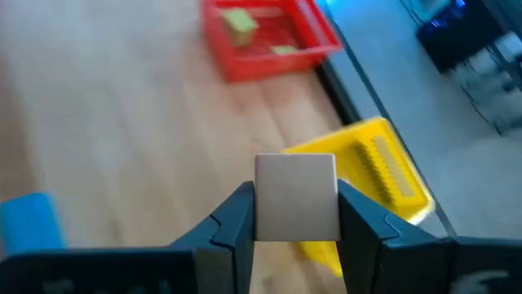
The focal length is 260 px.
Tell me which way the yellow bin at (376, 167) should move sideways to be centred in the frame.
Answer: left
Relative to the yellow bin at (376, 167), tell me if the plain tan block at (296, 179) is right or left in the image.
Answer: left
To end up at the yellow bin at (376, 167), does the plain tan block at (296, 179) have to move farther from the camera or closer to it?
Answer: farther
Is the plain tan block at (296, 179) more than 66 mm wide? Answer yes or no.
Answer: no
